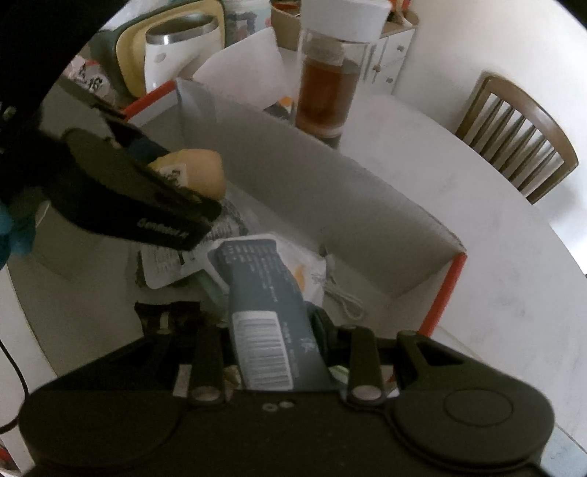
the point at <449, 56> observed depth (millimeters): 643
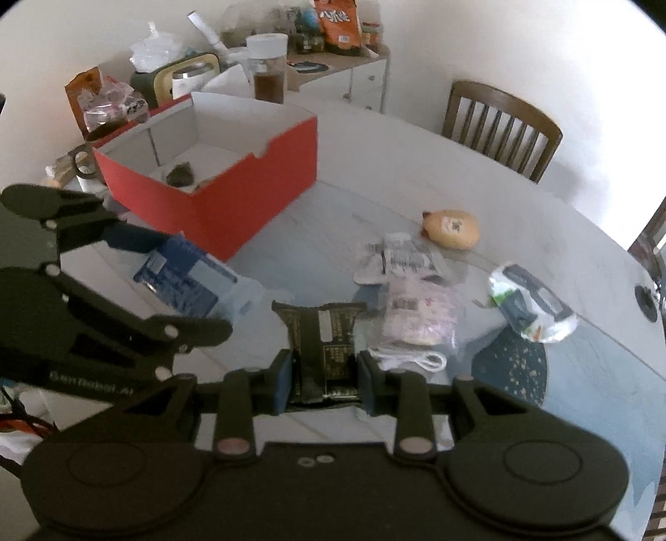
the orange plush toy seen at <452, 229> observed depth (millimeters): 340
